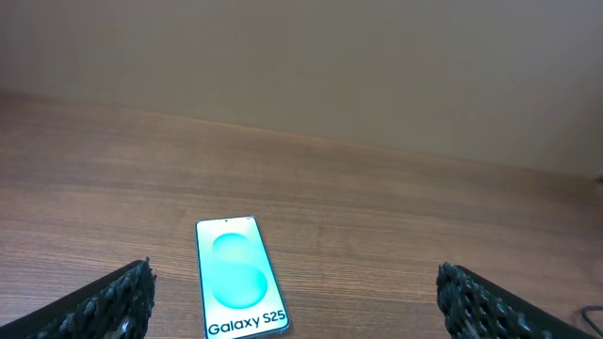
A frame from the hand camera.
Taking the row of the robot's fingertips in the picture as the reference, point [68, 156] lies above it.
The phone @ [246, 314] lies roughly 19.2 centimeters from the fingertips.
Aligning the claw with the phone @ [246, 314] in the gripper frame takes 4.7 centimeters left and 15.2 centimeters down.
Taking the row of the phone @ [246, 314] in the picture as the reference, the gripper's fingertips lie above it.
